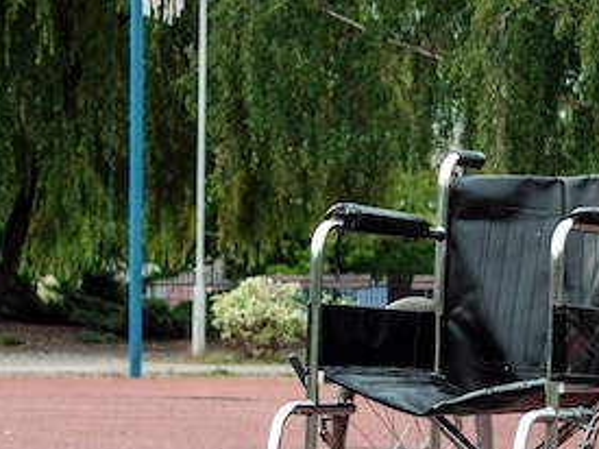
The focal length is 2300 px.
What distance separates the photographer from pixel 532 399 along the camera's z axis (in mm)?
6716

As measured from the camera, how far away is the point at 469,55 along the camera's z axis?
25505 millimetres

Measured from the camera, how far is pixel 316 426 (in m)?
6.65

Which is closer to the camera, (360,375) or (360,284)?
(360,375)

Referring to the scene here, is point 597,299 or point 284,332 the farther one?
point 284,332

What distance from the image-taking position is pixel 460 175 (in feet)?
24.9

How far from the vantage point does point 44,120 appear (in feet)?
99.0

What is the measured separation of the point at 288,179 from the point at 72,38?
12.3ft

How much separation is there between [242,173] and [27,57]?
3.19m

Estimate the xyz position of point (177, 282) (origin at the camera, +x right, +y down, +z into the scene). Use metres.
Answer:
(-2.79, 1.32, 52.71)

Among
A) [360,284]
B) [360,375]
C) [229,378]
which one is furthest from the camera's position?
[360,284]

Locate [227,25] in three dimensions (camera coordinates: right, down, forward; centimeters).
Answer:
(-90, -249, 2880)

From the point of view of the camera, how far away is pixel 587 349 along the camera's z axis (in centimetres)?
658

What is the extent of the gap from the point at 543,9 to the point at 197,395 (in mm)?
7196

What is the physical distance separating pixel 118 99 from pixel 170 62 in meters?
1.27

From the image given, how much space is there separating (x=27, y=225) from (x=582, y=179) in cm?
2600

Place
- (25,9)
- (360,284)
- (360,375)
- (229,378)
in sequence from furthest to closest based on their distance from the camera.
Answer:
(360,284) > (25,9) > (229,378) > (360,375)

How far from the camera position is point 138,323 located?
2509 cm

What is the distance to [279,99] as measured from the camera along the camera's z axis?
1124 inches

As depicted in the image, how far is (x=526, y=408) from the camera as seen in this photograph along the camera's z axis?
22.4ft

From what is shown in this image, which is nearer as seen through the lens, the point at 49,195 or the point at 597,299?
the point at 597,299

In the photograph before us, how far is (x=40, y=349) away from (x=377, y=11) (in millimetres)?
6302

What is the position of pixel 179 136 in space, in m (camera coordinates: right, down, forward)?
(-1.65, -1.21, 31.66)
